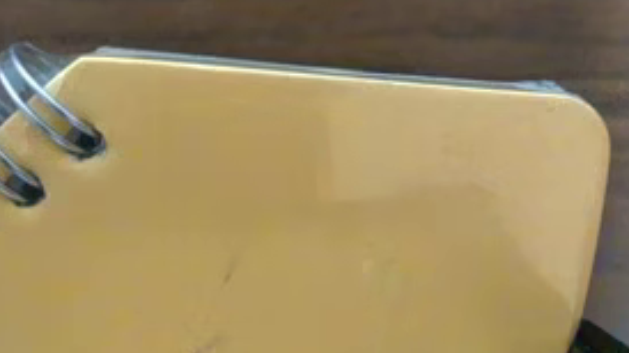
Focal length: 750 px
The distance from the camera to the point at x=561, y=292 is 9.0 centimetres.
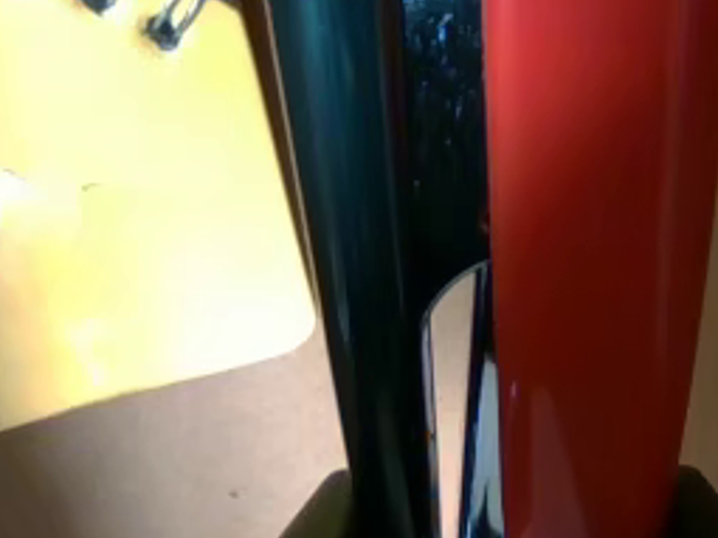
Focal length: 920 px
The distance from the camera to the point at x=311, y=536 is 7.9 centimetres.
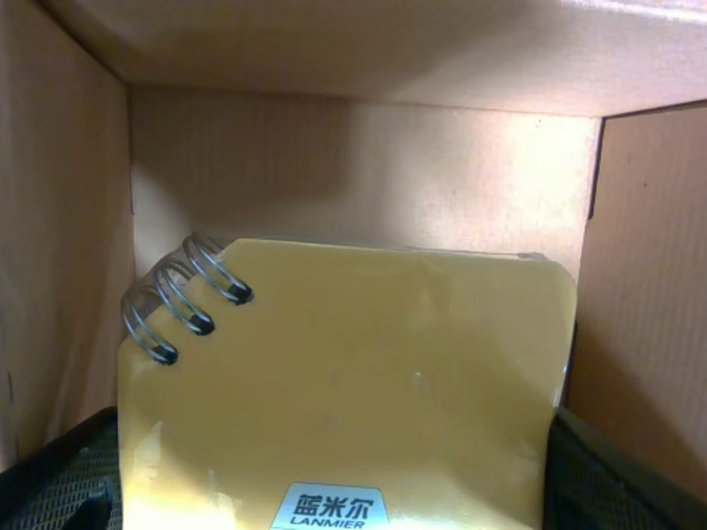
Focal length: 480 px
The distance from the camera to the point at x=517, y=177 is 19.7 centimetres.
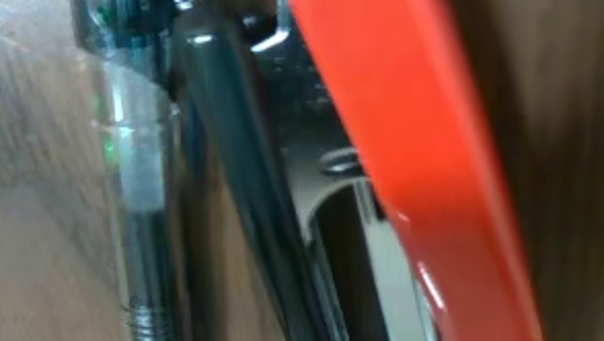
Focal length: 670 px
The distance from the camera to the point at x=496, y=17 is 9.5 centimetres.
